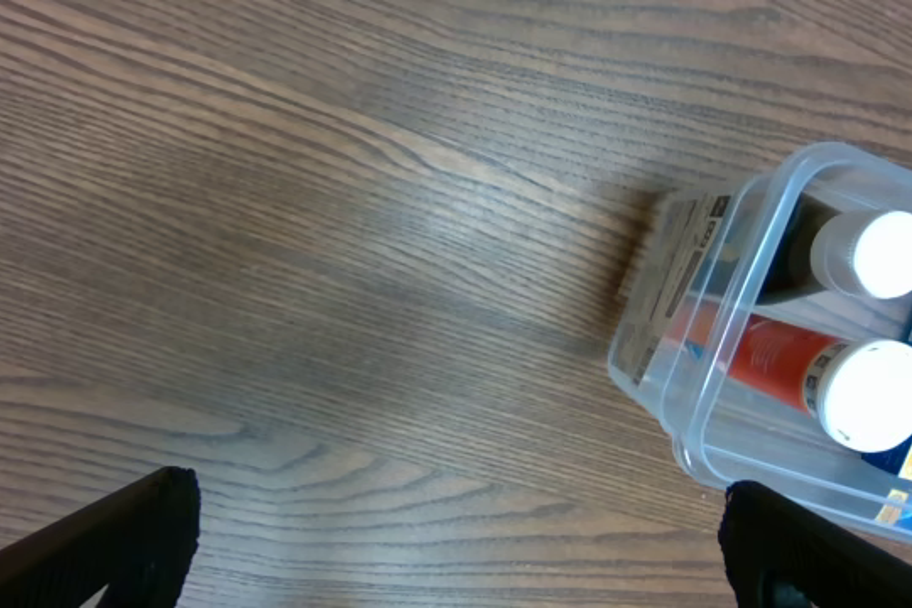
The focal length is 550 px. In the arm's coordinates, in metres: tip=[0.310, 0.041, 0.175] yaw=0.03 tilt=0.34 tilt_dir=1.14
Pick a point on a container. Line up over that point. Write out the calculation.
Container: pixel (747, 438)
Spot straight below the gripper: (397, 318)
Offset right in the picture ≈ 0.202 m
Offset up in the picture ≈ -0.073 m
Picture right, in the arm's axes = (cos(yaw), sin(yaw)) = (cos(0.03), sin(0.03)) = (1.000, 0.030)
Picture up, in the arm's axes = (-sin(yaw), cos(yaw)) = (-0.030, 1.000)
Move = offset right · picture right + offset up · picture up = 0.202 · (1.000, 0.030) + (-0.073) · (-0.030, 1.000) = (0.204, -0.067) m
Goal = tip + move = (0.310, 0.041) + (0.204, -0.067) = (0.514, -0.026) m
Distance to move = √(0.204² + (-0.067)²) = 0.215 m
Lined up before moving (within 0.02 m)? 0.215 ≥ 0.02, so no
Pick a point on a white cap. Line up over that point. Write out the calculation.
White cap: pixel (870, 255)
Spot straight below the gripper: (397, 318)
Offset right in the picture ≈ 0.149 m
Offset up in the picture ≈ 0.040 m
Picture right, in the arm's axes = (cos(yaw), sin(yaw)) = (cos(0.03), sin(0.03)) = (1.000, 0.030)
Picture up, in the arm's axes = (-sin(yaw), cos(yaw)) = (-0.030, 1.000)
Move = offset right · picture right + offset up · picture up = 0.149 · (1.000, 0.030) + 0.040 · (-0.030, 1.000) = (0.148, 0.044) m
Goal = tip + move = (0.310, 0.041) + (0.148, 0.044) = (0.458, 0.085) m
Distance to move = √(0.148² + 0.044²) = 0.154 m
Lined up before moving (within 0.02 m)? 0.154 ≥ 0.02, so no
